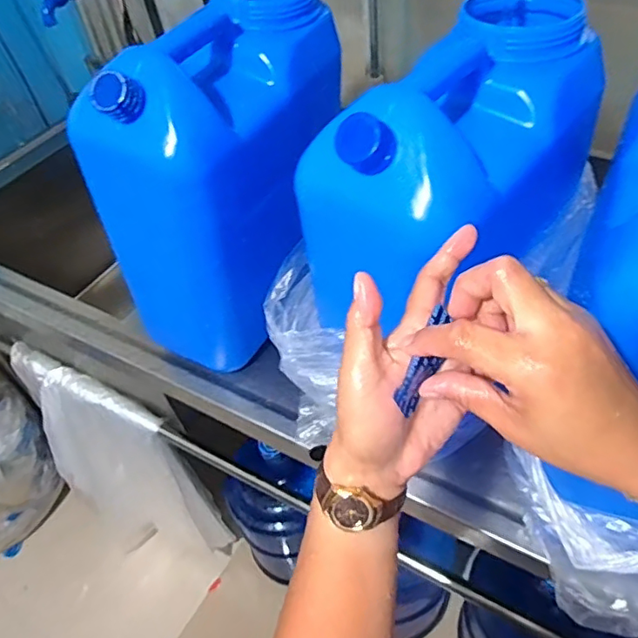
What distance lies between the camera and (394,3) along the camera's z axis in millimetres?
942

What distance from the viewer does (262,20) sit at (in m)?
0.584

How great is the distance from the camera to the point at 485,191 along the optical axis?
41.5cm

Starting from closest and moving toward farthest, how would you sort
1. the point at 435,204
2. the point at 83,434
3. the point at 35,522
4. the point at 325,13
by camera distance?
the point at 435,204
the point at 325,13
the point at 83,434
the point at 35,522

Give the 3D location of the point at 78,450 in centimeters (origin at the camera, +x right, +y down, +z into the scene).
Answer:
(-52.9, 28.7, 127.6)

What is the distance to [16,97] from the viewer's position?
1385mm

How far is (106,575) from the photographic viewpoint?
166.8 centimetres

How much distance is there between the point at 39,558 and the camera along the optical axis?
161.3 cm

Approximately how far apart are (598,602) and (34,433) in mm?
1306

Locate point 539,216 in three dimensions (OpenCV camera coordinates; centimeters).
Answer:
(20.7, -9.7, 50.5)

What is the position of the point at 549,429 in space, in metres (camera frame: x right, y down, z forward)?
(0.112, 0.053, 0.266)

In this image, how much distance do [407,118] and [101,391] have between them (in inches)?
38.33

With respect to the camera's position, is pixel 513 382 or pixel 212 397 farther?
pixel 212 397

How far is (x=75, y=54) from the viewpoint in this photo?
4.597 ft

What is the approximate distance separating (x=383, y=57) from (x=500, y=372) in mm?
898

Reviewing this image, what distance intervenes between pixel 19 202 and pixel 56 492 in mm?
786

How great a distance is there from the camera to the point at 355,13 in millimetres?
1066

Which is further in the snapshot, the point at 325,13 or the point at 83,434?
the point at 83,434

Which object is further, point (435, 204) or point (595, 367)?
point (435, 204)

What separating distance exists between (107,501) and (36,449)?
0.214m

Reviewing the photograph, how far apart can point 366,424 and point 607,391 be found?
0.395ft

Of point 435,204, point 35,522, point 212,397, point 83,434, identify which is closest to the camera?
point 435,204

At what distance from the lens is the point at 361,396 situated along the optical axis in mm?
299
